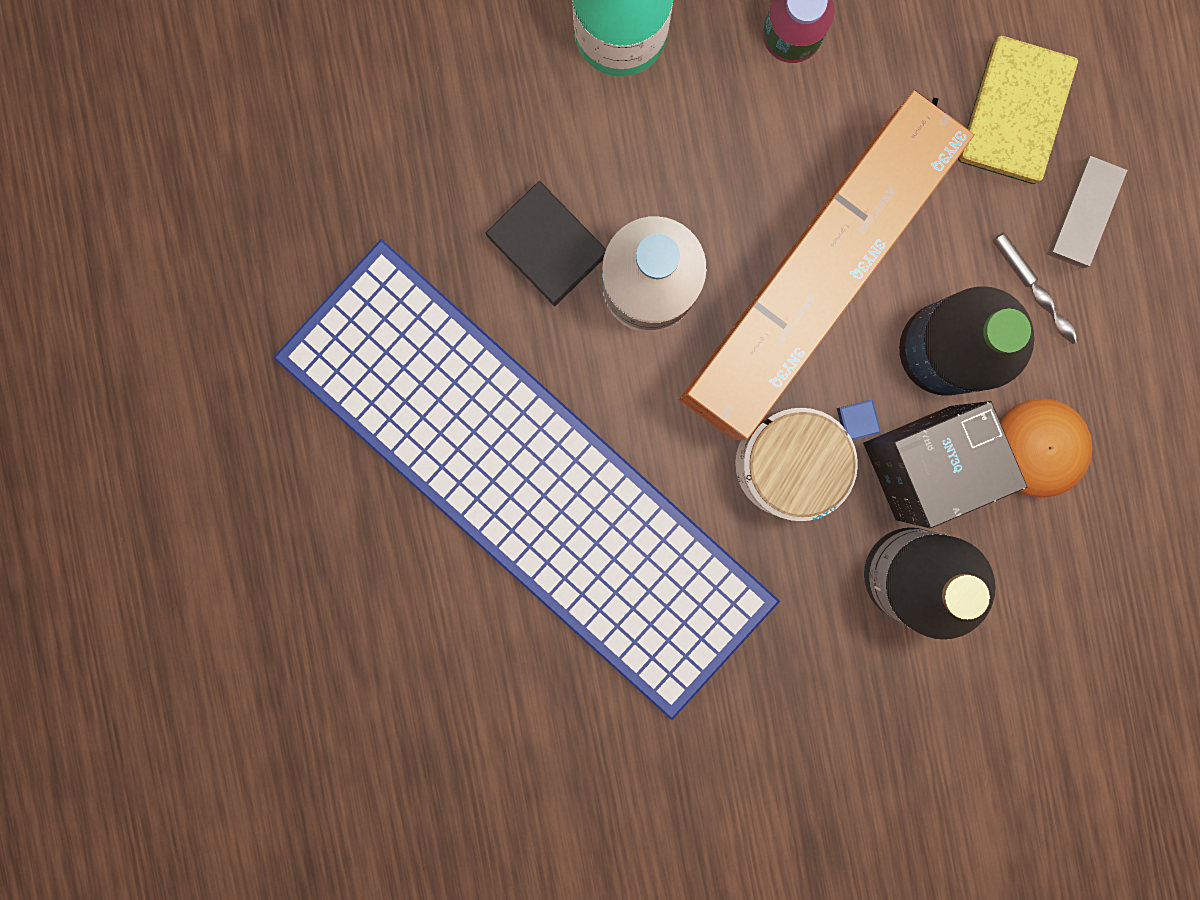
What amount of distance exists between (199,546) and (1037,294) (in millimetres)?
706

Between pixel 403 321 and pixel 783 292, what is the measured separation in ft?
1.122

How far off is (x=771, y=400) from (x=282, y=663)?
477 millimetres

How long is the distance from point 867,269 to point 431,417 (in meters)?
0.390

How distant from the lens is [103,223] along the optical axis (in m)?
1.952

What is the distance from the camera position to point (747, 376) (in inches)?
69.13

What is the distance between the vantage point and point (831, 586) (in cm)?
195.2

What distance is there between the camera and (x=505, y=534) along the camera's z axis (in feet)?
6.348

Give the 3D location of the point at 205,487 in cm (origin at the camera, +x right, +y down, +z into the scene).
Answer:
(-31.9, 3.0, 195.2)

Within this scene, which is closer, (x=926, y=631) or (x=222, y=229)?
(x=926, y=631)

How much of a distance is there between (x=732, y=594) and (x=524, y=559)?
169mm

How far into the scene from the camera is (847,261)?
175.6 cm

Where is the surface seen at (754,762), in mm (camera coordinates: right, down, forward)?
(125, 253, 1952)

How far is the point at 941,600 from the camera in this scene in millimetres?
1678

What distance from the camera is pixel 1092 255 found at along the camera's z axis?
1924 mm

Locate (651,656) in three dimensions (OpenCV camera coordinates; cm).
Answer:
(4.1, 16.6, 193.8)

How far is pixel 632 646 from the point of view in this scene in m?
1.938

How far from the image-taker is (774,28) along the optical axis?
1862 millimetres

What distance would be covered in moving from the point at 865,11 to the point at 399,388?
0.484 meters
